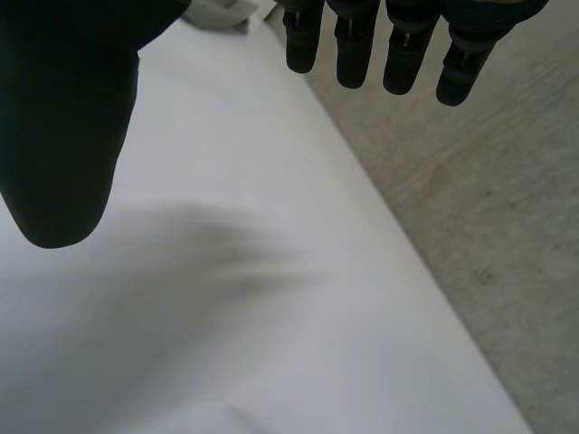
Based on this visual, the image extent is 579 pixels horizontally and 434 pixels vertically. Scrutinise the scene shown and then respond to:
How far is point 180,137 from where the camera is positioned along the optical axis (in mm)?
295

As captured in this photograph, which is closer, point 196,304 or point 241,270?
point 196,304

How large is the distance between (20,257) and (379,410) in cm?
25.7

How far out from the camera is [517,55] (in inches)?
22.48

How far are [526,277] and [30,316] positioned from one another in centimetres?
61.7

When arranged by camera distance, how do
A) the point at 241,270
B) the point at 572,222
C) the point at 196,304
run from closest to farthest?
the point at 196,304 → the point at 241,270 → the point at 572,222

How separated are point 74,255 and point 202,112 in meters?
0.213

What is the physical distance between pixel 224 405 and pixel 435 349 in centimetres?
32.8

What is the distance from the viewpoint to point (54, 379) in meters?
0.139

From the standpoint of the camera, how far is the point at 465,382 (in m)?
0.436

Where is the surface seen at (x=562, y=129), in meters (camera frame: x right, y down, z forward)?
(0.413, -0.126, 0.528)

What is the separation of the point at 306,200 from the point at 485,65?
439 mm

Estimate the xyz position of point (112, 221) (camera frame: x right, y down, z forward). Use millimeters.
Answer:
(-98, 4, 200)

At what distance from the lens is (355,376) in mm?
273

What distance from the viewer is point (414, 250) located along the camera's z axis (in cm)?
63.5

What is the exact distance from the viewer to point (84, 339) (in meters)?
0.154

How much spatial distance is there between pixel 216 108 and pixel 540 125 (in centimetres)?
49.7

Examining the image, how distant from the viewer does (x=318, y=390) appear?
0.773ft

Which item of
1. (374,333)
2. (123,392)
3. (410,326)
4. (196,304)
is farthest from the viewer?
(410,326)

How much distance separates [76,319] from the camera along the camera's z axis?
0.156m

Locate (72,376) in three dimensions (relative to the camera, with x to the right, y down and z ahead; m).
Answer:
(-0.086, 0.066, 0.143)

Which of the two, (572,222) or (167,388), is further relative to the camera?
(572,222)

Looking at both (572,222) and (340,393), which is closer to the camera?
(340,393)
